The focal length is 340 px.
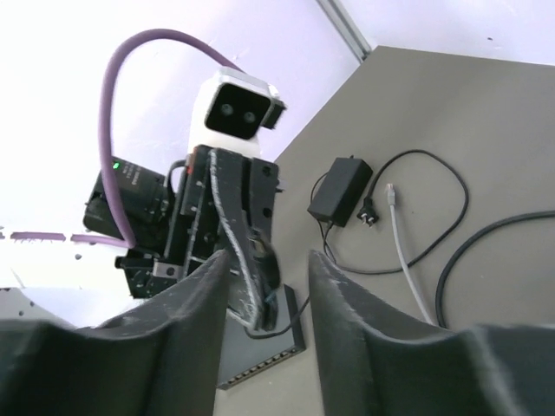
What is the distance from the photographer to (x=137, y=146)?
724 millimetres

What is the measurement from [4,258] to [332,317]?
1.184 feet

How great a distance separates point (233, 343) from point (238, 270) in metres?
0.37

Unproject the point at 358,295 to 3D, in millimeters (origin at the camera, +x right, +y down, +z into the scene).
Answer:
(22, 23, 92)

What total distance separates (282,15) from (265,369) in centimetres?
66.9

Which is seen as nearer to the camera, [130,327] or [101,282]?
[130,327]

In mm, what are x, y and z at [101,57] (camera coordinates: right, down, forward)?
(-329, -286, 628)

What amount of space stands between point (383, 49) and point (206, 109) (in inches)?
23.79

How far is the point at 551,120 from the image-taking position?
0.39m

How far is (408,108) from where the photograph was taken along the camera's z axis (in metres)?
0.56

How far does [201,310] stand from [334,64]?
0.81 meters

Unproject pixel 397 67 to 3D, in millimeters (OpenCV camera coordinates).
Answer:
(229, -275, 644)

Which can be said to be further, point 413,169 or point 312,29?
point 312,29

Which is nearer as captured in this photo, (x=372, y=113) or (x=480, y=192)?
(x=480, y=192)

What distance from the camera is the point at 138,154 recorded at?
73.4cm

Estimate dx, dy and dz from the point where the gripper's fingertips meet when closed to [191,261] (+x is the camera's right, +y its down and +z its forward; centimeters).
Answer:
(-5.3, 1.3, 7.5)

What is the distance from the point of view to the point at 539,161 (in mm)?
377

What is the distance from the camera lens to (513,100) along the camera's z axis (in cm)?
43.9

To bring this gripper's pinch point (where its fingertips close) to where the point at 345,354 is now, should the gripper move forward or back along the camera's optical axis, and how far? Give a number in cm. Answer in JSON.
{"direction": "back", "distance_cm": 7.9}

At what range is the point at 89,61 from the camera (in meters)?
0.62

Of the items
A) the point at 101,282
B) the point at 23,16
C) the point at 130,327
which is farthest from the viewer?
the point at 23,16

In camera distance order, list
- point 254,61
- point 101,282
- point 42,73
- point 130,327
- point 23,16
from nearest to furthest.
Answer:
1. point 130,327
2. point 101,282
3. point 23,16
4. point 42,73
5. point 254,61

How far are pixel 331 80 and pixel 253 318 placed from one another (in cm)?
74.4

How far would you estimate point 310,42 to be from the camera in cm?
74.5

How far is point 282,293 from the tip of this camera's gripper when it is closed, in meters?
0.38

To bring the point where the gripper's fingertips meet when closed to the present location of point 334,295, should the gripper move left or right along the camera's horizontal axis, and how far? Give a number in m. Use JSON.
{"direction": "right", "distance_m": 0.019}

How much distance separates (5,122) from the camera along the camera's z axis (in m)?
0.62
